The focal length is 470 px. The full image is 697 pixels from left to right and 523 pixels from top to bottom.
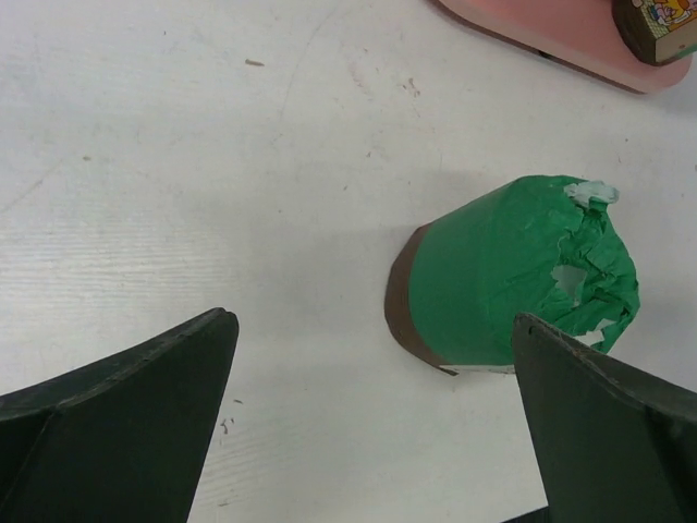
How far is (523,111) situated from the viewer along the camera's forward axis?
42.5cm

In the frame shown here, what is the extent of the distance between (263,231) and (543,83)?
315 millimetres

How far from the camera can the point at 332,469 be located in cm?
31.1

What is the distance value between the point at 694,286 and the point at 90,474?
600mm

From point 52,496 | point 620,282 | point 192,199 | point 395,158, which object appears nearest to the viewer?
point 52,496

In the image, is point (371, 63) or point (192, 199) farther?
point (371, 63)

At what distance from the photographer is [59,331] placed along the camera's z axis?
0.26m

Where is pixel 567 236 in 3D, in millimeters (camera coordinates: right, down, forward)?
(111, -12, 229)

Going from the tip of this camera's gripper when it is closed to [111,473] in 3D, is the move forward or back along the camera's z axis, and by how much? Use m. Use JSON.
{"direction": "back", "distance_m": 0.061}

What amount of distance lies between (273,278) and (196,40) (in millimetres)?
162

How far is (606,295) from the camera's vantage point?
0.24 metres

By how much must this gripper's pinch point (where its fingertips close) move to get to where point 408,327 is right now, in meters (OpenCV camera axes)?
(0.034, 0.026, 0.170)

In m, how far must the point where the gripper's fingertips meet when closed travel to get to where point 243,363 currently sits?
0.17

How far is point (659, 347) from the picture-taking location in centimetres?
45.9

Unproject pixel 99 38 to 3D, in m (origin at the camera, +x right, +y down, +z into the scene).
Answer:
(-0.147, -0.132, 0.292)

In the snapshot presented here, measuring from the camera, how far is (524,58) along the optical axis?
0.43 m

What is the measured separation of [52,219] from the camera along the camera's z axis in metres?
0.27

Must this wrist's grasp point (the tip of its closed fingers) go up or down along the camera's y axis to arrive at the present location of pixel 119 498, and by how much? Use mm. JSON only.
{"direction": "down", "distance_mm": 25}

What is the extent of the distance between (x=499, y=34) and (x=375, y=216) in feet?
0.74

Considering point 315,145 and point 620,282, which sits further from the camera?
point 315,145

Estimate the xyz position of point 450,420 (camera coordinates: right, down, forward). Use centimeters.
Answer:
(7.8, 12.0, 35.0)

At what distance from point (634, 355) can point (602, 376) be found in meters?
0.43

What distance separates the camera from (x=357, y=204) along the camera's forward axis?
345 mm

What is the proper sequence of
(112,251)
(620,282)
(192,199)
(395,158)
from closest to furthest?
(620,282) < (112,251) < (192,199) < (395,158)

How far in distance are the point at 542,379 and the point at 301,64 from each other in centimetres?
29.6

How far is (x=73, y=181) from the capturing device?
27.6 cm
